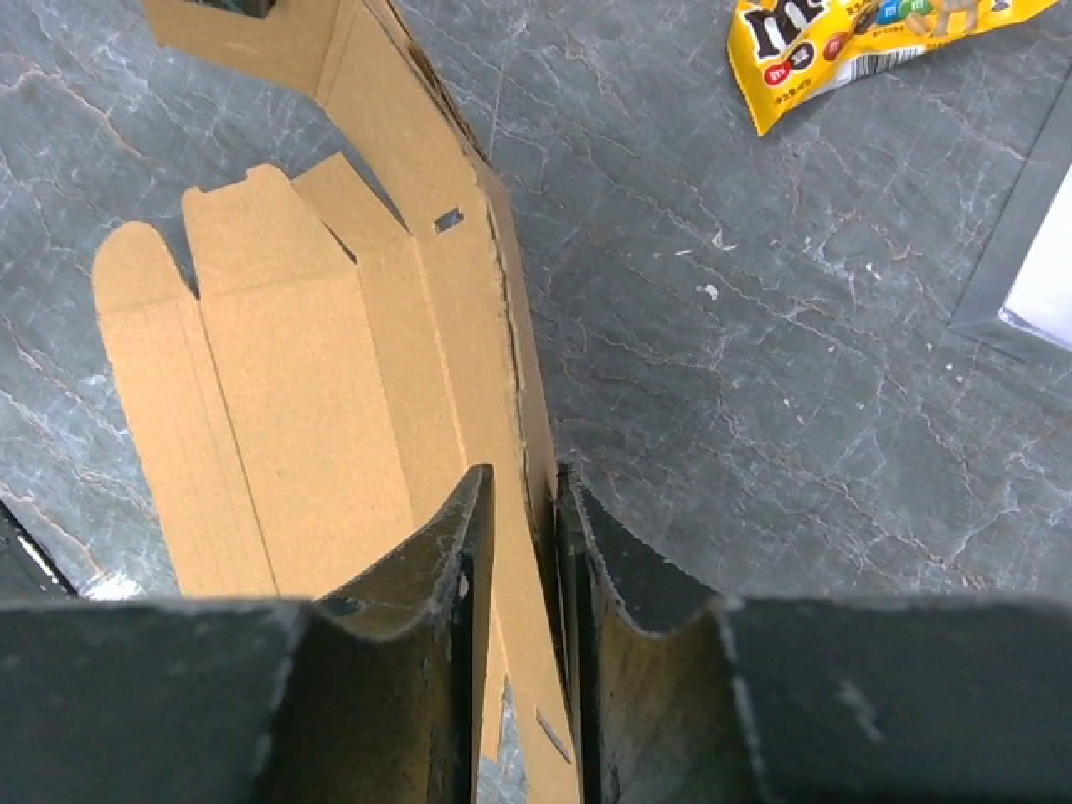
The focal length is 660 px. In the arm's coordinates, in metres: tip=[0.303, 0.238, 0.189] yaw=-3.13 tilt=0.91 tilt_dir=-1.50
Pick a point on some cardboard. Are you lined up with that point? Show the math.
Cardboard: at (310, 402)
Spot straight below the gripper: (554, 448)
Error right in the picture: about -0.121 m
Error up in the picture: about 0.023 m
Picture right, in the arm's axes = (cos(yaw), sin(yaw)) = (cos(-3.13), sin(-3.13)) = (-1.000, -0.012)
Picture up, in the arm's axes = (-sin(yaw), cos(yaw)) = (0.012, -1.000)
Move = error right * picture right + error up * picture up = -0.121 * (-1.000, -0.012) + 0.023 * (0.012, -1.000) = (0.121, -0.022) m
Goal = tip + move = (0.303, 0.238) + (0.121, -0.022) = (0.424, 0.216) m
Distance to move = sqrt(0.121^2 + (-0.022)^2) = 0.123 m
Lined up (within 0.02 m)? 0.123 >= 0.02, so no
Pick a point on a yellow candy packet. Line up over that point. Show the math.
Yellow candy packet: at (794, 49)
Spot straight below the gripper: (554, 448)
Error right in the picture: about 0.109 m
Error up in the picture: about 0.176 m
Picture right, in the arm's axes = (cos(yaw), sin(yaw)) = (cos(-3.13), sin(-3.13)) = (-1.000, -0.012)
Picture up, in the arm's axes = (-sin(yaw), cos(yaw)) = (0.012, -1.000)
Move = error right * picture right + error up * picture up = 0.109 * (-1.000, -0.012) + 0.176 * (0.012, -1.000) = (-0.107, -0.177) m
Goal = tip + move = (0.303, 0.238) + (-0.107, -0.177) = (0.196, 0.061) m
Distance to move = sqrt((-0.107)^2 + (-0.177)^2) = 0.207 m
Lined up before moving (within 0.02 m)? 0.207 >= 0.02, so no
